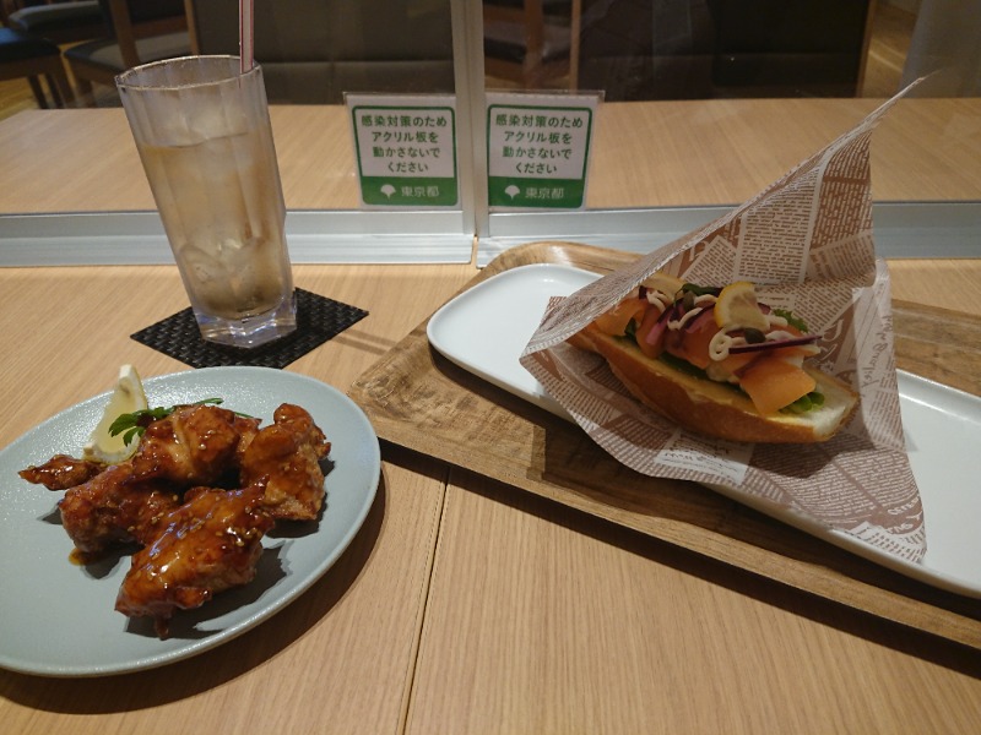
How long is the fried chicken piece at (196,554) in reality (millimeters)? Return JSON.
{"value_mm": 64}
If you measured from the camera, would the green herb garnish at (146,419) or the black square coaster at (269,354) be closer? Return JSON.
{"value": "green herb garnish"}
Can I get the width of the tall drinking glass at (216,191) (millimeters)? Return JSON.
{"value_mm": 63}
